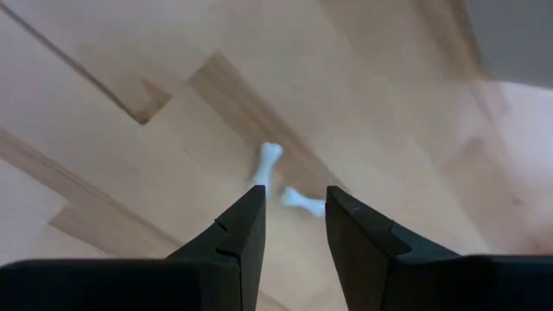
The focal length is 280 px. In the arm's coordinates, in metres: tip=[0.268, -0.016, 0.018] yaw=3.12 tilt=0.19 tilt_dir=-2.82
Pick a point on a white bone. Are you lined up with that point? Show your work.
White bone: pixel (292, 199)
Where the gripper would land: (285, 175)
Gap right in the picture: about 0.003 m
Gap up in the picture: about -0.013 m
Picture right, in the arm's axes = (cos(yaw), sin(yaw)) = (cos(3.12), sin(3.12)) = (-1.000, 0.022)
Picture up, in the arm's axes = (-sin(yaw), cos(yaw)) = (-0.022, -1.000)
Move = gap right * picture right + gap up * picture up = 0.003 * (-1.000, 0.022) + (-0.013) * (-0.022, -1.000) = (-0.003, 0.013) m
Goal = tip + move = (0.268, -0.016) + (-0.003, 0.013) = (0.265, -0.003) m
Length of the move = sqrt((-0.003)^2 + 0.013^2) = 0.013 m
Lined up (within 0.02 m)? 0.013 < 0.02, so yes
